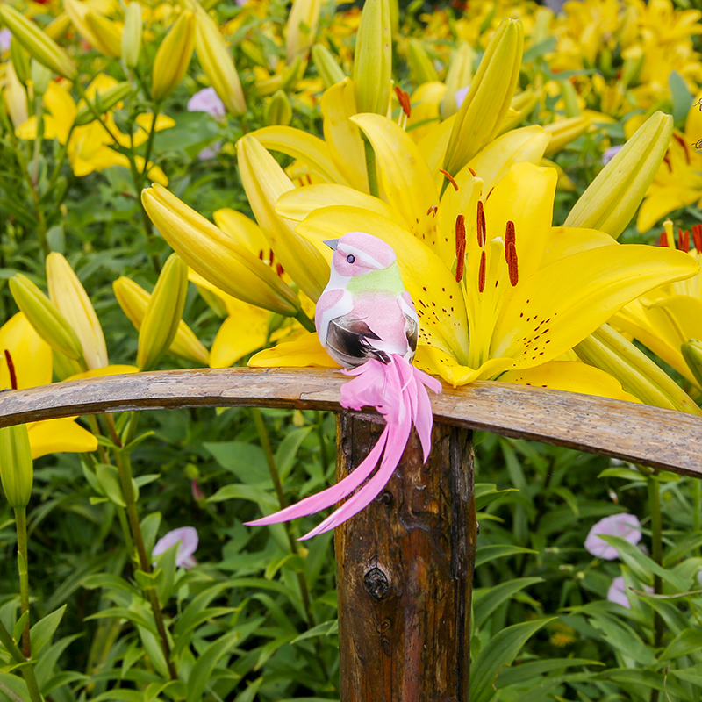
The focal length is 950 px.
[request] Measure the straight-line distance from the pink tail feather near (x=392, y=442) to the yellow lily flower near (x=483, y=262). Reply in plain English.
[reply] They're about 9.9 cm apart.
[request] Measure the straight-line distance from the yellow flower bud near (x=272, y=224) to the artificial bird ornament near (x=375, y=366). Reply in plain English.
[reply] They're about 10.2 cm apart.
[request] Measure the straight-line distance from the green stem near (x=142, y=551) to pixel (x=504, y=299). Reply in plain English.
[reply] They're about 25.7 cm apart.
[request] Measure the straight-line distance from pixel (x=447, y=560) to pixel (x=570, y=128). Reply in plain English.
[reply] They're about 29.6 cm apart.
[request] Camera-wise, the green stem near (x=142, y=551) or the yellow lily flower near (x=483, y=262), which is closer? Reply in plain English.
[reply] Should be the yellow lily flower.
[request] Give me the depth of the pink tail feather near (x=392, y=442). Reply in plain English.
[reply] Depth: 33.7 cm.
